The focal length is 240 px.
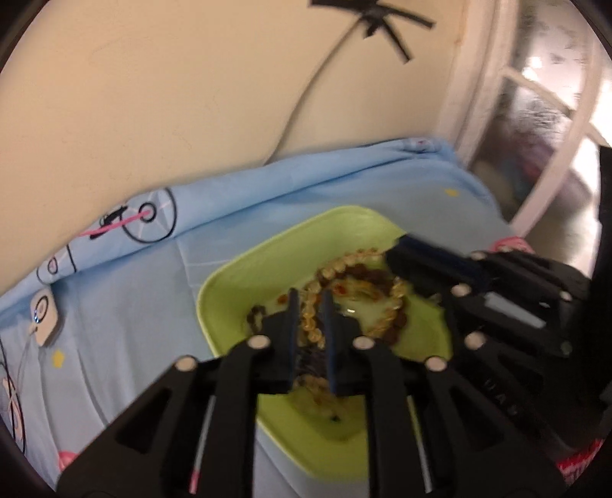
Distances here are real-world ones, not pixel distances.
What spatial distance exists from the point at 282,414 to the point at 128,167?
0.877ft

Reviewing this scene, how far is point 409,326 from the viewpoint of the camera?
0.602 ft

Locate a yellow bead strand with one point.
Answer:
[310, 322]

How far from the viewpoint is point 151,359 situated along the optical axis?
153 mm

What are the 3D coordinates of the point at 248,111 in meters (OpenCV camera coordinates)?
(-0.067, -0.144, 0.226)

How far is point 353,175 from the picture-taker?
1.046ft

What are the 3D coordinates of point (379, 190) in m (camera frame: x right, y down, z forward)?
(0.096, -0.070, 0.305)

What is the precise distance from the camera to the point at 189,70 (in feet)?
0.518

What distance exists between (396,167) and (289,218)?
188 mm

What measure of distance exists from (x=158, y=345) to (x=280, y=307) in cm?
11.8

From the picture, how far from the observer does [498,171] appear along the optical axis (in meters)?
0.375

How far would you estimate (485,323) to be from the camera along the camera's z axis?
0.071 metres

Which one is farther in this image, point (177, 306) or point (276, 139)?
point (276, 139)

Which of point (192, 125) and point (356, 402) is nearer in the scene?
point (356, 402)

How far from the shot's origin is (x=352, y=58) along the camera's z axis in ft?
0.748

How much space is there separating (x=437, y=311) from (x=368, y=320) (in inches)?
2.50

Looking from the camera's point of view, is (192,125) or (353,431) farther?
(192,125)

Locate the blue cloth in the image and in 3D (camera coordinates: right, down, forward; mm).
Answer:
[134,307], at (-172, 63, 180)

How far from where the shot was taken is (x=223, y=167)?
260 mm
